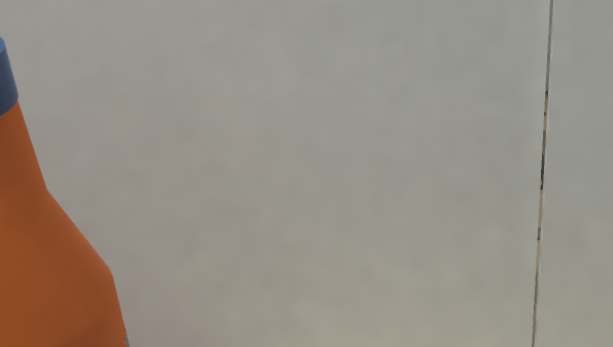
How far away does the spot at (303, 122) sit from the point where this was shot? Don't use digits.
Forty-one centimetres
I want to know how far the spot at (594, 16) is from the camera. Don't use digits.
Thirty-six centimetres
What's the depth to the bottle at (18, 265)? Don't use digits.
Thirty-two centimetres
